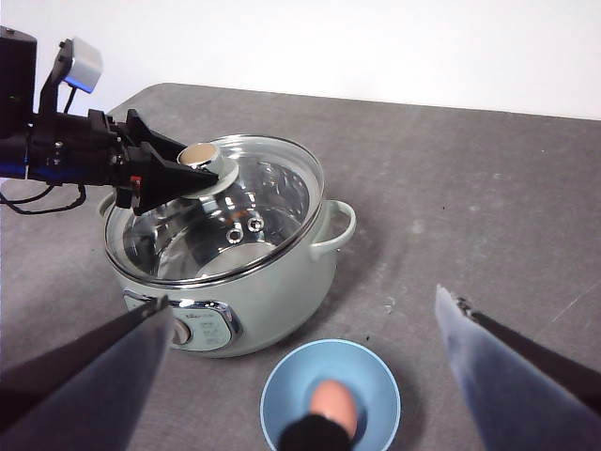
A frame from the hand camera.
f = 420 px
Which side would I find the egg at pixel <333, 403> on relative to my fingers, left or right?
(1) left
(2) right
2

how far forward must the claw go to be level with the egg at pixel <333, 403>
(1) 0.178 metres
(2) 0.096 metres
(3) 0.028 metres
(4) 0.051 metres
1

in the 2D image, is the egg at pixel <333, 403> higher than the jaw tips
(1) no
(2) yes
1

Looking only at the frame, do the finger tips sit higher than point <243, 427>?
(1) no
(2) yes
2

